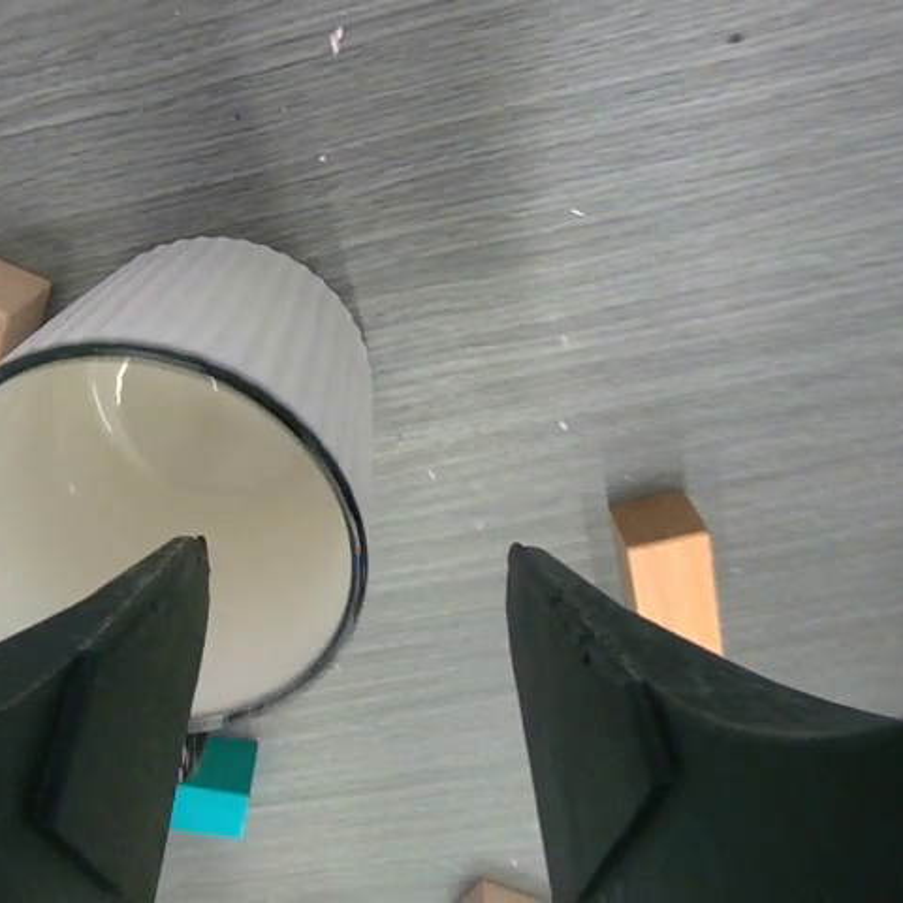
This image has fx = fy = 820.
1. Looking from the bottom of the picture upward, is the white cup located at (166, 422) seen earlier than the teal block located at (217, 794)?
no
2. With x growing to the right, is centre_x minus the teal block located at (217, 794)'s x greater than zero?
yes
